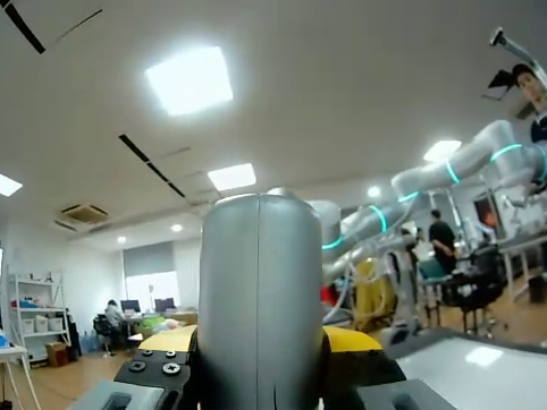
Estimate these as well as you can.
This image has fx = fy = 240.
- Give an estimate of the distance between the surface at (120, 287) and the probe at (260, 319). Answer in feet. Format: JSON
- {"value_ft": 20.1}
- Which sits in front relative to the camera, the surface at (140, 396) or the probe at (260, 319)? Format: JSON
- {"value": "surface at (140, 396)"}
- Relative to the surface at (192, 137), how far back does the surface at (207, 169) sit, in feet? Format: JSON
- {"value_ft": 2.2}
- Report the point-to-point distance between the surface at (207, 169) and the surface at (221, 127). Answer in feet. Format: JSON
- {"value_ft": 2.8}
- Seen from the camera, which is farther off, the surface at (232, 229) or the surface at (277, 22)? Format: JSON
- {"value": "surface at (277, 22)"}
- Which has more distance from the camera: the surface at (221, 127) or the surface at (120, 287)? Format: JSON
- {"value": "surface at (120, 287)"}
